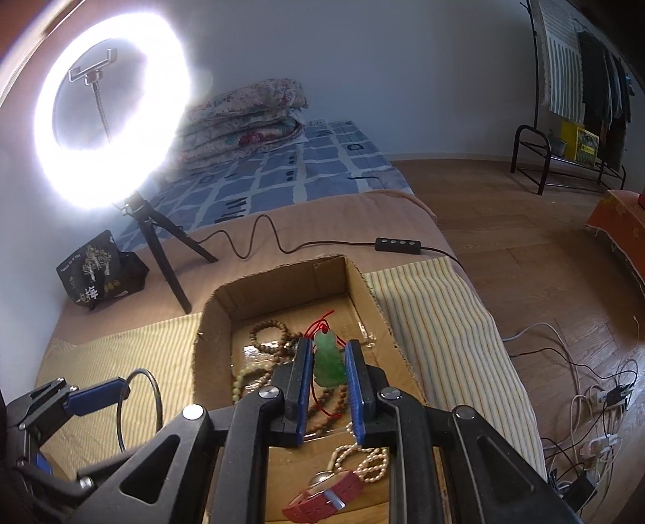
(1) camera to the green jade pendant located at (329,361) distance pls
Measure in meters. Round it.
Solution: 0.12
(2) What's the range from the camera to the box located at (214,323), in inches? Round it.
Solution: 10
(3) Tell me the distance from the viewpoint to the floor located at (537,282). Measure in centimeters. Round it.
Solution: 63
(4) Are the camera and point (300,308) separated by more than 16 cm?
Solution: yes
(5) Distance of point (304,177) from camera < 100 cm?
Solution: yes
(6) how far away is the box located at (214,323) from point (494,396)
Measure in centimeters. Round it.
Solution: 32
